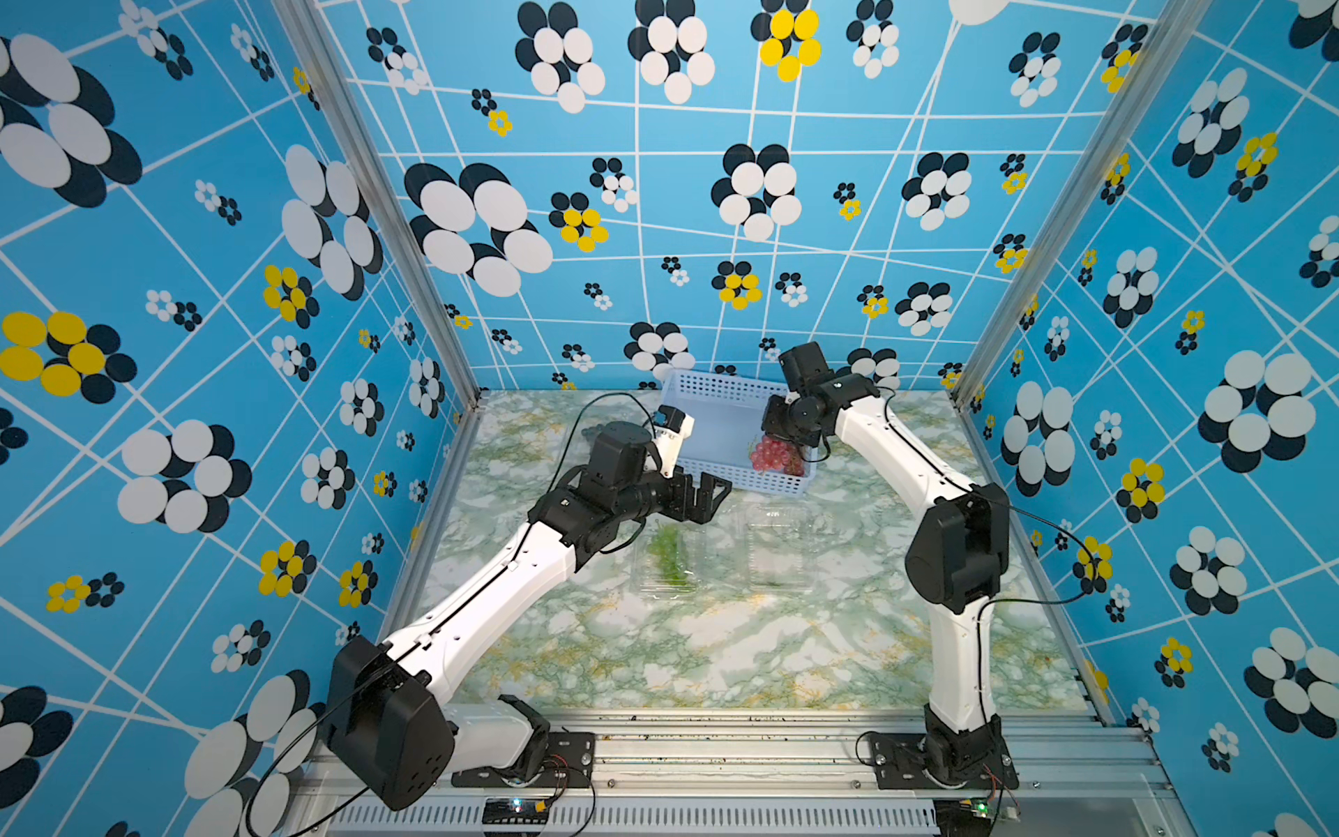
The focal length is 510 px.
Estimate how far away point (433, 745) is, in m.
0.425
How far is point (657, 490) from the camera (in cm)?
66.3
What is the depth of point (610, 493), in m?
0.584
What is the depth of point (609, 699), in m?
0.811
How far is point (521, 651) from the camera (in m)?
0.852
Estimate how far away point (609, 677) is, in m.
0.832
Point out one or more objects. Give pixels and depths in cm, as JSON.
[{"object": "aluminium base rail frame", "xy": [653, 774], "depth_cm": 74.4}]
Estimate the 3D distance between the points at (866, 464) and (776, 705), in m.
0.528
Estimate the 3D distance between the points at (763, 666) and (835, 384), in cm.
47.5
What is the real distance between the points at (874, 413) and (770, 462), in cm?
29.9
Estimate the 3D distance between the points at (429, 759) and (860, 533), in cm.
79.6
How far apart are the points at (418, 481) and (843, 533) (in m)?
0.864
